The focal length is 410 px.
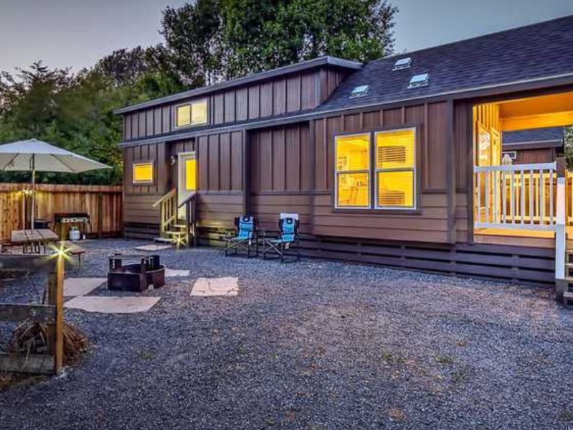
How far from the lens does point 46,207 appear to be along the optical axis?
38.7 feet

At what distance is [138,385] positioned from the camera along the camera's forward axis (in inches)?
111

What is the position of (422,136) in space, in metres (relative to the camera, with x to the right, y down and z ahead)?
(2.22, -1.27, 6.39)

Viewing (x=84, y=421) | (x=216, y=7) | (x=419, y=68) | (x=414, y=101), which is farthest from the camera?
(x=216, y=7)

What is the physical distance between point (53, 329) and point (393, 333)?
2.70m

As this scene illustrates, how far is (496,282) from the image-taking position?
5.68m

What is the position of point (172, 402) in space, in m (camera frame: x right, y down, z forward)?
(-0.68, 1.13, 2.58)

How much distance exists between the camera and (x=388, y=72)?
8.10 meters

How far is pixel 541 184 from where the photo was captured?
514cm

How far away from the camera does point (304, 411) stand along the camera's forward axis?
2407 mm

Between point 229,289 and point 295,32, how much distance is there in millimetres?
15421

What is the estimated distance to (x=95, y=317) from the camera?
4.37 meters

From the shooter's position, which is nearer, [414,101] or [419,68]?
[414,101]

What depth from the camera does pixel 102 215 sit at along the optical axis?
1321 cm

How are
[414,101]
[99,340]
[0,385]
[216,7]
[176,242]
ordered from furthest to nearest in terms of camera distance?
1. [216,7]
2. [176,242]
3. [414,101]
4. [99,340]
5. [0,385]

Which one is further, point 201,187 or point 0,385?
point 201,187

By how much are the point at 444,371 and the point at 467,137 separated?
169 inches

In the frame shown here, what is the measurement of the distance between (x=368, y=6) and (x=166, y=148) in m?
13.7

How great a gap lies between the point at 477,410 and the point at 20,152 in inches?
304

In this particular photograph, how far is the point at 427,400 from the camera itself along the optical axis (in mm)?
2474

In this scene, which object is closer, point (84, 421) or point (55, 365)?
point (84, 421)

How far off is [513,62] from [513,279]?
3.41 m

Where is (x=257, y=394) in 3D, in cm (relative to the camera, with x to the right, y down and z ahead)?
(-17, 113, 264)
